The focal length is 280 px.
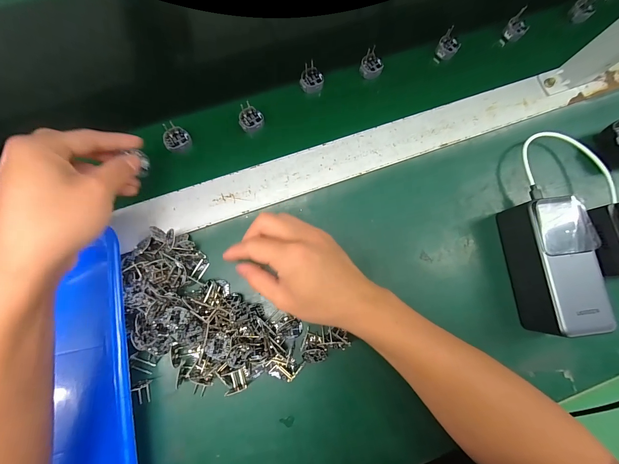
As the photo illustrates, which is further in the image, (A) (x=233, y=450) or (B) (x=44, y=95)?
(B) (x=44, y=95)

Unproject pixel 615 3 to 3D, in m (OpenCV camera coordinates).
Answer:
(0.412, -0.308, 0.383)

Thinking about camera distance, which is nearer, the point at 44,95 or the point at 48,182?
the point at 48,182

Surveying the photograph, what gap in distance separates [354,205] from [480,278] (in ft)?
0.52

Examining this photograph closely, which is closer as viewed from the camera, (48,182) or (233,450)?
(48,182)

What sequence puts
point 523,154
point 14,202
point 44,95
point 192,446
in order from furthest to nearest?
point 44,95, point 523,154, point 192,446, point 14,202

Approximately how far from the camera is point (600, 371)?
302 mm

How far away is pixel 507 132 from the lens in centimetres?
33.7

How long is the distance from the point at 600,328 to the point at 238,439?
349 mm

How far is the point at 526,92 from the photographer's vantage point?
348 millimetres

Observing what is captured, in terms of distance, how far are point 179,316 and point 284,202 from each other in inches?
6.22

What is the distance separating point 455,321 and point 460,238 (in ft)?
0.29

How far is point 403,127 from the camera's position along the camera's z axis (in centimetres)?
33.9

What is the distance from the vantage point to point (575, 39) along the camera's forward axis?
1.256 feet

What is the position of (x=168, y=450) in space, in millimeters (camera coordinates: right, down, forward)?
(-135, 208, 271)

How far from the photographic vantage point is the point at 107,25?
1.348 feet

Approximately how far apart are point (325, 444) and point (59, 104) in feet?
1.97

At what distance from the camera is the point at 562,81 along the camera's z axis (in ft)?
1.14

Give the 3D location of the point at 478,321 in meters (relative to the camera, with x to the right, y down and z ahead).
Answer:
(0.178, 0.094, 0.299)

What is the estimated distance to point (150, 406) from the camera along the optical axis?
280mm

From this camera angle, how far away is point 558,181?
33.6 centimetres

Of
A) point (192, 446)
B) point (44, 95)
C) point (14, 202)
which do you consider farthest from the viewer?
point (44, 95)

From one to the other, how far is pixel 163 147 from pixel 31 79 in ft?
0.92
